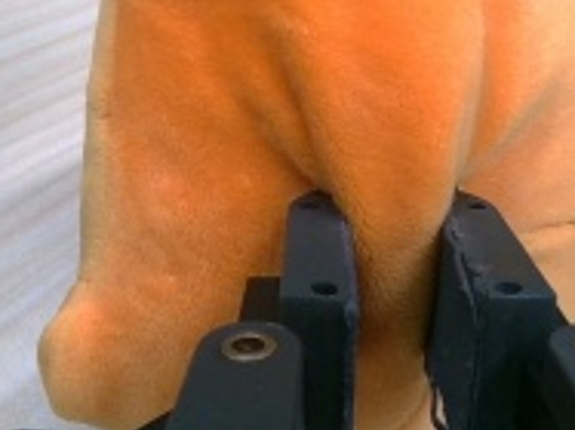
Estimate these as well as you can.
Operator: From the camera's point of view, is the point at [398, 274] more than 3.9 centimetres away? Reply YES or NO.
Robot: YES
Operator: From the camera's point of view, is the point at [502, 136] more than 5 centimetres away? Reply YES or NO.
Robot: YES
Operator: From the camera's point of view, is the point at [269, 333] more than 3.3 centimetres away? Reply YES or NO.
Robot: YES
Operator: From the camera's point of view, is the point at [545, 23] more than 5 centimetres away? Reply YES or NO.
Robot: YES
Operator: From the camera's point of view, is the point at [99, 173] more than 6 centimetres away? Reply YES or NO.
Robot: YES
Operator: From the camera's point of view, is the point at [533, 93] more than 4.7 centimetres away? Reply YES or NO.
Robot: YES
